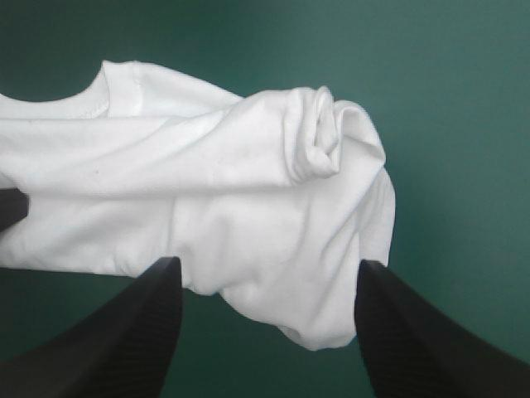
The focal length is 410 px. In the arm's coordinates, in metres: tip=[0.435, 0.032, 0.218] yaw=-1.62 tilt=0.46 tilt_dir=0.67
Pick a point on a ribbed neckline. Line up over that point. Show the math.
Ribbed neckline: pixel (95, 104)
Spot straight below the gripper: (322, 238)
Offset right in the image ≈ -0.171 m
Offset up in the image ≈ 0.081 m
Image right, in the arm's axes = (cos(yaw), sin(yaw)) = (cos(-1.62), sin(-1.62)) = (-0.049, -0.999)
Image up, in the arm's axes = (-sin(yaw), cos(yaw)) = (0.999, -0.049)
Move = offset right * image right + offset up * image up = -0.171 * (-0.049, -0.999) + 0.081 * (0.999, -0.049) = (0.089, 0.167) m
Target = tip + move = (0.435, 0.032) + (0.089, 0.167) = (0.524, 0.199) m
Length of the move = sqrt(0.089^2 + 0.167^2) = 0.189 m
Already lined up (within 0.02 m)? 0.189 >= 0.02, so no
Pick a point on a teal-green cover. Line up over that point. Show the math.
Teal-green cover: pixel (447, 83)
Spot straight below the gripper: (322, 238)
Offset right in the image ≈ 0.062 m
Offset up in the image ≈ 0.086 m
Image right, in the arm's axes = (cos(yaw), sin(yaw)) = (cos(-1.62), sin(-1.62)) = (-0.049, -0.999)
Image up, in the arm's axes = (-sin(yaw), cos(yaw)) = (0.999, -0.049)
Move = offset right * image right + offset up * image up = 0.062 * (-0.049, -0.999) + 0.086 * (0.999, -0.049) = (0.083, -0.066) m
Target = tip + move = (0.435, 0.032) + (0.083, -0.066) = (0.518, -0.034) m
Length of the move = sqrt(0.083^2 + (-0.066)^2) = 0.106 m
Already lined up (within 0.02 m)? 0.106 >= 0.02, so no
